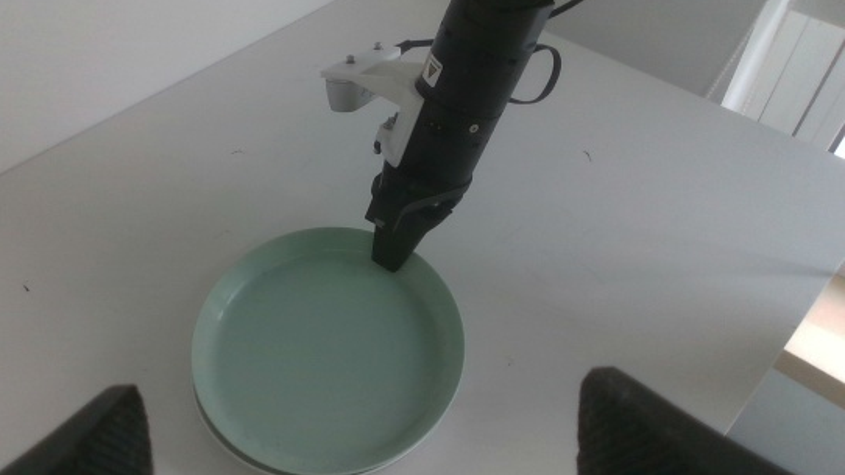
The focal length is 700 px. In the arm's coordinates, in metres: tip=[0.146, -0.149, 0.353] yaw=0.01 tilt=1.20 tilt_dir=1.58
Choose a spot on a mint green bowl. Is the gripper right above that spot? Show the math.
Mint green bowl: pixel (323, 357)
Spot straight below the gripper: below the image
Gap right in the image: about -0.026 m
Gap up in the image: about 0.258 m
Image right, in the arm's axes = (cos(yaw), sin(yaw)) = (cos(0.01), sin(0.01)) = (1.000, 0.010)
Image up, in the arm's axes = (-sin(yaw), cos(yaw)) = (-0.010, 1.000)
Move = gap right * image right + gap up * image up = -0.026 * (1.000, 0.010) + 0.258 * (-0.010, 1.000) = (-0.029, 0.258) m
New position = tip + move = (0.146, -0.149) + (-0.029, 0.258) = (0.117, 0.109) m
Length of the move = sqrt((-0.029)^2 + 0.258^2) = 0.260 m
Lined up (within 0.02 m)? 0.260 >= 0.02, so no
